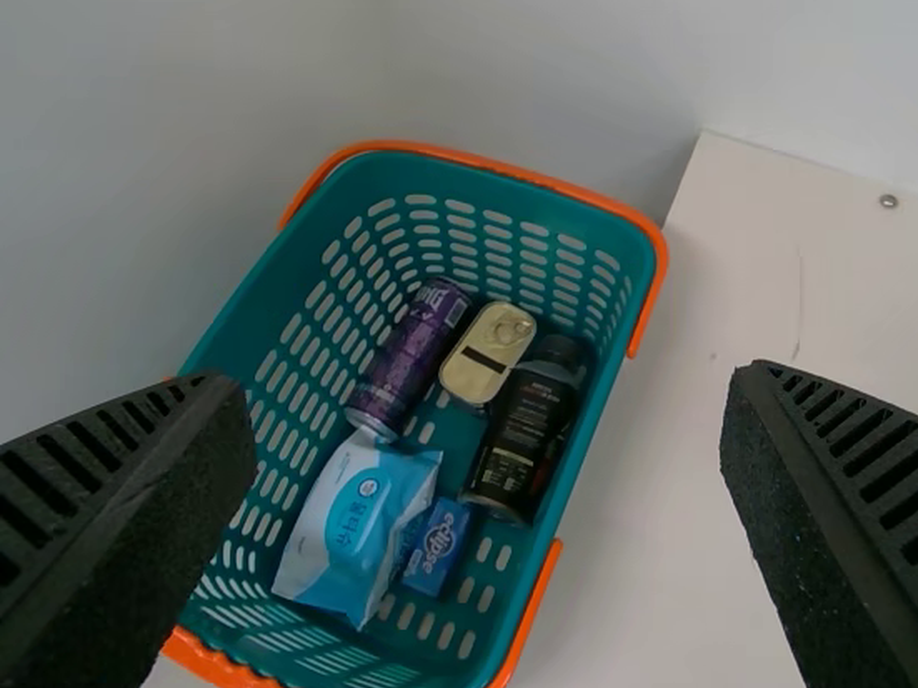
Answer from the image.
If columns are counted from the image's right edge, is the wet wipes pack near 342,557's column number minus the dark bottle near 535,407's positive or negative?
Positive.
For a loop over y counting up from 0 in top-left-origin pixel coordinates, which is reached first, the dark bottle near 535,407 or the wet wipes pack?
The dark bottle.
